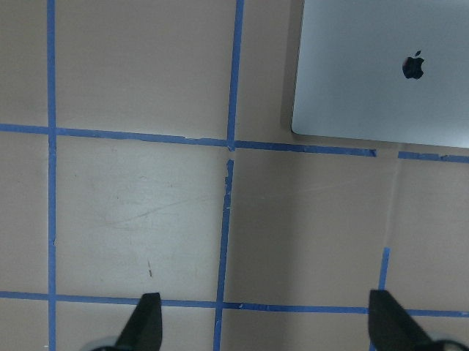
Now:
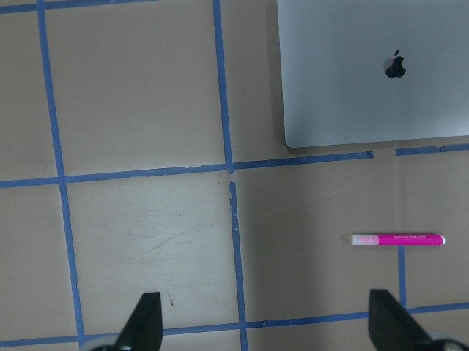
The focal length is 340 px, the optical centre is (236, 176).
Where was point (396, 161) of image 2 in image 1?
[397, 164]
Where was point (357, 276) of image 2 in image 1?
[340, 271]
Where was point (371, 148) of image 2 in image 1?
[375, 147]
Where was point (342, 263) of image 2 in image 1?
[327, 257]
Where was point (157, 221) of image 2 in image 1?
[148, 188]
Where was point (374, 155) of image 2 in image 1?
[377, 154]
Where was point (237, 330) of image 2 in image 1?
[213, 309]
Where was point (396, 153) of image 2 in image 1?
[399, 156]
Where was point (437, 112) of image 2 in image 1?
[446, 120]
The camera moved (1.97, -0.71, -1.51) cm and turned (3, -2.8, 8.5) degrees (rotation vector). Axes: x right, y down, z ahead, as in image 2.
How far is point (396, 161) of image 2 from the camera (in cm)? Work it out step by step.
In image 1: (397, 164)
Lens distortion: small
Without the rotation = (397, 164) rotated by (-3, 2.8, -8.5) degrees = (415, 156)
Disparity in x = 415 - 396 = 19 px
Pixels from centre = 415 - 236 = 179 px
Depth = (focal length × move right - pixels from centre × move ahead) / disparity = (340 × 1.97 - 179 × (-1.51)) / 19 = (669.8 - (-270.29)) / 19 = 940.09 / 19 = 49.5 cm
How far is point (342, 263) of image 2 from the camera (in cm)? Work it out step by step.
In image 1: (327, 257)
Lens distortion: small
Without the rotation = (327, 257) rotated by (-3, 2.8, -8.5) degrees = (359, 261)
Disparity in x = 359 - 342 = 17 px
Pixels from centre = 359 - 236 = 123 px
Depth = (focal length × move right - pixels from centre × move ahead) / disparity = (340 × 1.97 - 123 × (-1.51)) / 17 = (669.8 - (-185.73)) / 17 = 855.53 / 17 = 50.3 cm
